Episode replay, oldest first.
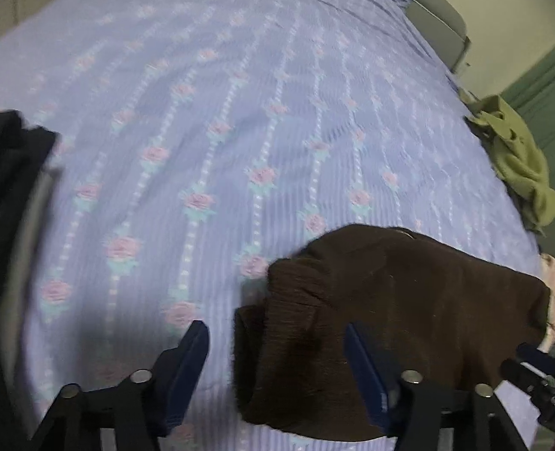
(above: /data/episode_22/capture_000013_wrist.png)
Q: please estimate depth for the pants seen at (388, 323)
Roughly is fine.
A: Approximately 16 centimetres
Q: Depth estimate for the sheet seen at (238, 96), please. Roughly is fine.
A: Approximately 26 centimetres
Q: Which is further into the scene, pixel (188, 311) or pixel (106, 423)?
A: Pixel (188, 311)
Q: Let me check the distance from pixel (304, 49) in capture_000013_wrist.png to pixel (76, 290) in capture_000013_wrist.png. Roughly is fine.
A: Approximately 45 centimetres
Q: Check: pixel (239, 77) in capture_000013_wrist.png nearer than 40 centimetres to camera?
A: Yes
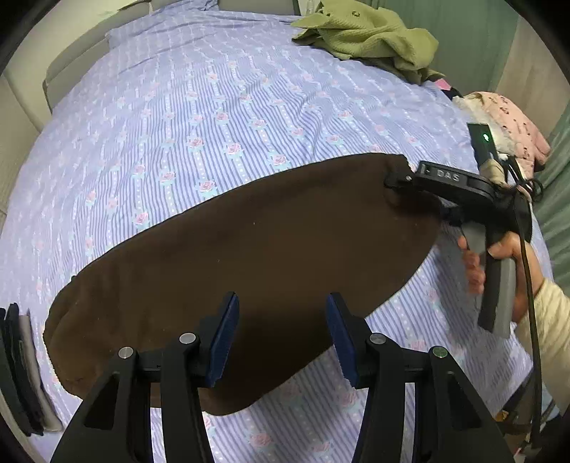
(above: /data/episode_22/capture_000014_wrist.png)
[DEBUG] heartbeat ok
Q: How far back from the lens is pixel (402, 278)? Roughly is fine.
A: Approximately 22 centimetres
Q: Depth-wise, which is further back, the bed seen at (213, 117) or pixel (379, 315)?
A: The bed seen at (213, 117)
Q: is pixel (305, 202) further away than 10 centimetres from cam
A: Yes
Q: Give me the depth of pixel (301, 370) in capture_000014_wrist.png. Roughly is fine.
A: Approximately 19 centimetres
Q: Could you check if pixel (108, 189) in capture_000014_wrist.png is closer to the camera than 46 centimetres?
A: Yes
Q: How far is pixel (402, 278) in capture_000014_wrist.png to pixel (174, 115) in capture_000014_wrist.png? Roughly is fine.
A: Approximately 45 centimetres
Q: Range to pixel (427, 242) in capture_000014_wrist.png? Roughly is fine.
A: Approximately 23 centimetres
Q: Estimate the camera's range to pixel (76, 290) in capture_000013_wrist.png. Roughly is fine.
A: Approximately 14 centimetres
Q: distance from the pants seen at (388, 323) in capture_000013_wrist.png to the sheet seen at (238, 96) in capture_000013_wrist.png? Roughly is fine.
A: Approximately 26 centimetres
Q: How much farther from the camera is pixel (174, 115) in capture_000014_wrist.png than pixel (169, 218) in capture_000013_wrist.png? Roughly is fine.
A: 14 centimetres
